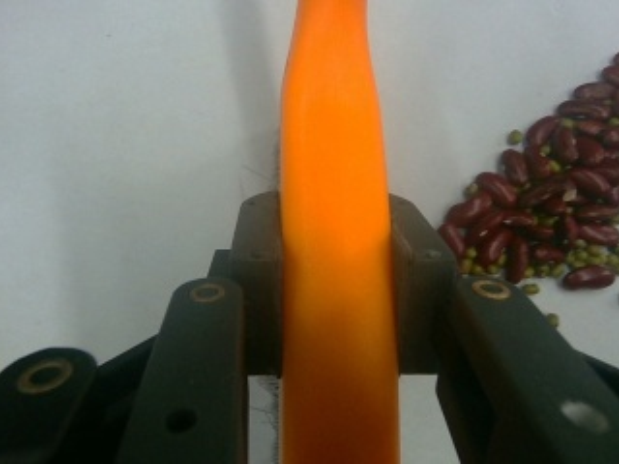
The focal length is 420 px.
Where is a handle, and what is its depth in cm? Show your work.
Pixel: (335, 145)
Edges: (281, 232), (389, 231)
Apparent span = √((389 - 281)² + (232 - 231)²) = 108 px
Physical span ≈ 2.2 cm
Depth = focal length × physical span / apparent span = 420 × 2.2 / 108 = 8.6 cm
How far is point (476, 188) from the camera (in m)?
0.15
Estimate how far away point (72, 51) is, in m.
0.17
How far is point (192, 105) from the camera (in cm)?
16.4
